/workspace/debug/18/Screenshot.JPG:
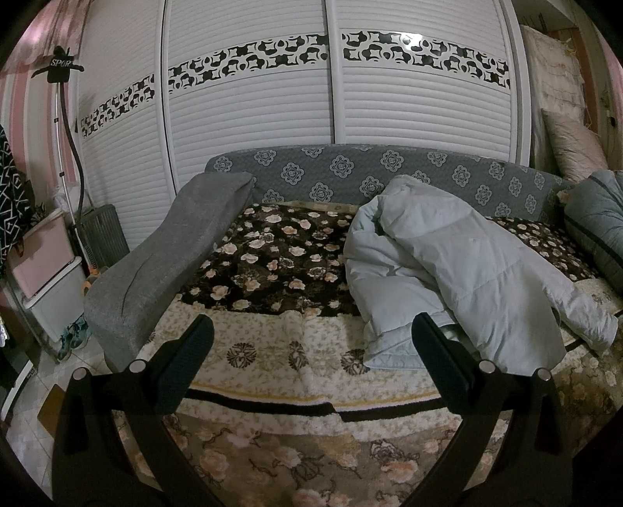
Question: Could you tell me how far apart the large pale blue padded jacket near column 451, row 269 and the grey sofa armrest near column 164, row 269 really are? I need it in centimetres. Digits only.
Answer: 56

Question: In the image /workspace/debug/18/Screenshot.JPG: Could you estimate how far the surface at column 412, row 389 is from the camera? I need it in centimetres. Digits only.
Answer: 28

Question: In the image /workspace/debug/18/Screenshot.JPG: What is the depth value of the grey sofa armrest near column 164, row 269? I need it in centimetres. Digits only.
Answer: 46

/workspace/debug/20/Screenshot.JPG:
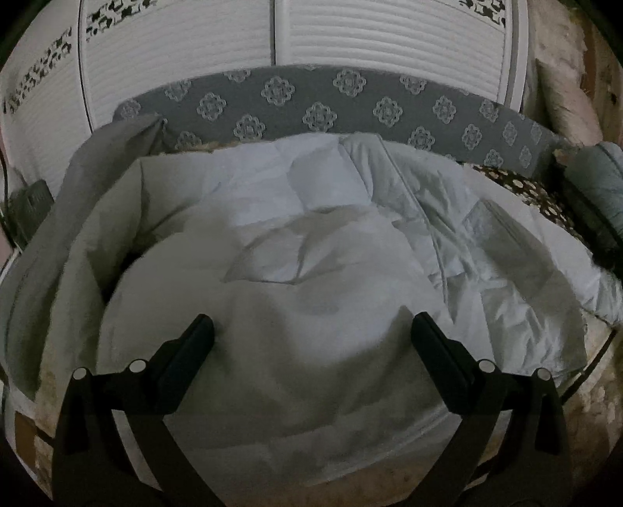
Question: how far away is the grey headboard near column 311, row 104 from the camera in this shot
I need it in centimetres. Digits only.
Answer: 55

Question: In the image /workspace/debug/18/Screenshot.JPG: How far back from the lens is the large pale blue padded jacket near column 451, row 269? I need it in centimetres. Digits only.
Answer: 31

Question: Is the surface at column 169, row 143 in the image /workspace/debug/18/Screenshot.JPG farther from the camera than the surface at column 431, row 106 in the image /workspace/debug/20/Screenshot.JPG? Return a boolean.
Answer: true

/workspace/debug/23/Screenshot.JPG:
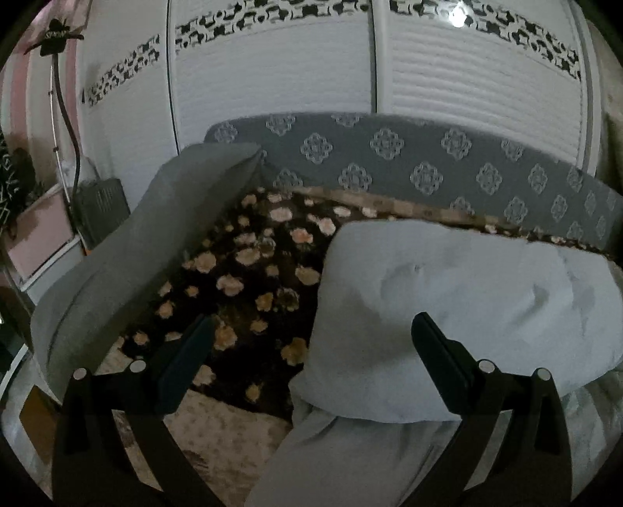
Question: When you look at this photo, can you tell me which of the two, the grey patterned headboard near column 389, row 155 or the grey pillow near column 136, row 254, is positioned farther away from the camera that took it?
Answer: grey patterned headboard

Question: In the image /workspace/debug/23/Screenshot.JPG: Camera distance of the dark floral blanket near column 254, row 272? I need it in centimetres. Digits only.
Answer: 38

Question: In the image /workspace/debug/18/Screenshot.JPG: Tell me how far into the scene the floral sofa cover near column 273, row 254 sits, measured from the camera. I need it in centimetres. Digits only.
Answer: 60

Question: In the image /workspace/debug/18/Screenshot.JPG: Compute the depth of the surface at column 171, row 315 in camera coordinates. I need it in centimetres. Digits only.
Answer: 41

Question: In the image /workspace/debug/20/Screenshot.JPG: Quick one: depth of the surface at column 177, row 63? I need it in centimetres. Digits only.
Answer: 60

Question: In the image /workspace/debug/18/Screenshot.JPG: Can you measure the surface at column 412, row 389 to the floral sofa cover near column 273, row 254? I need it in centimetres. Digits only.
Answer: 45

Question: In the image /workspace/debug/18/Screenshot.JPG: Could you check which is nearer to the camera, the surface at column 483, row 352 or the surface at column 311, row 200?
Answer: surface at column 483, row 352

